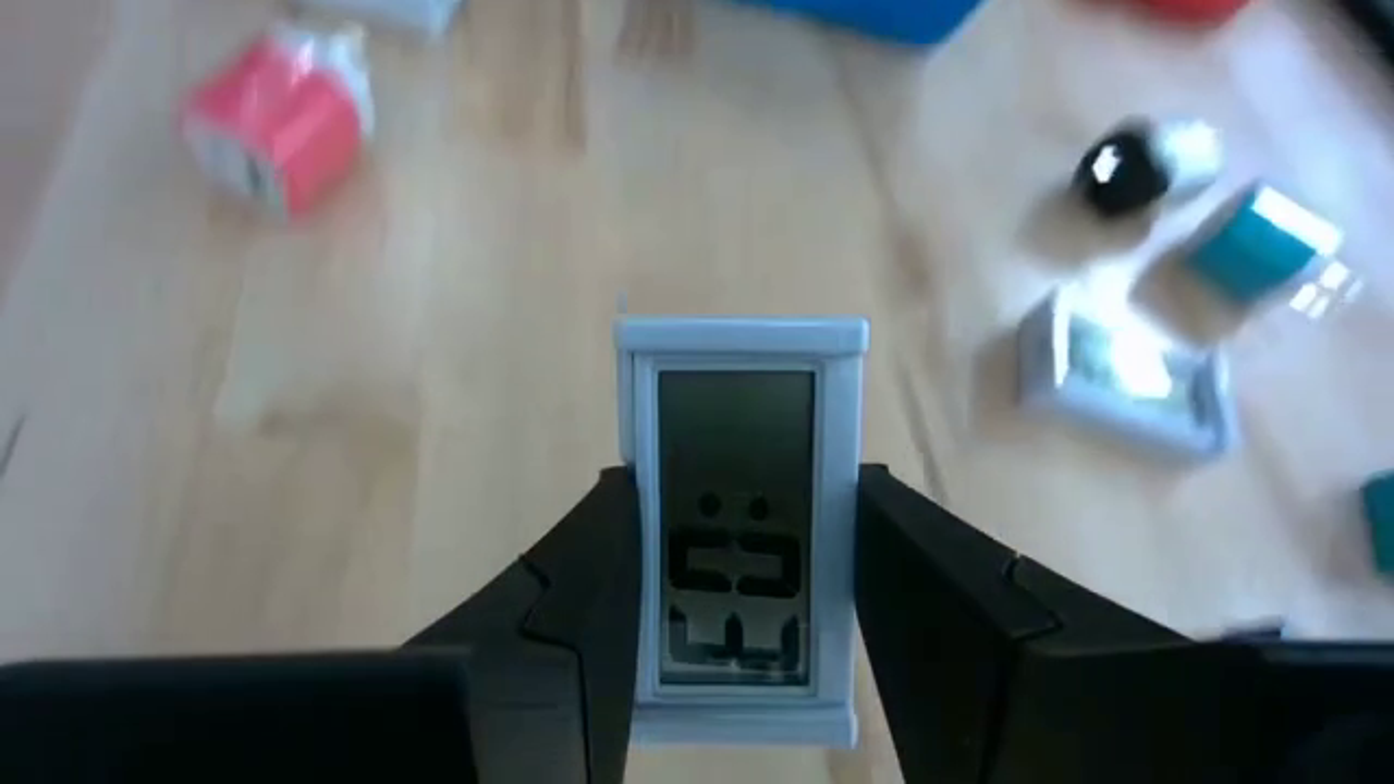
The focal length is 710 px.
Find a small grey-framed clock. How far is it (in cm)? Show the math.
Pixel: (737, 384)
Edge pixels: (737, 740), (741, 318)
Apparent span = √((741 − 737)² + (740 − 318)²) = 422 px
Real span ≈ 6.3 cm
Depth = focal length × real span / apparent span = 710 × 6.3 / 422 = 10.6 cm
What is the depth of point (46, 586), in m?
0.14
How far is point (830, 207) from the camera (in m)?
0.23
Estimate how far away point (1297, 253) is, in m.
0.24
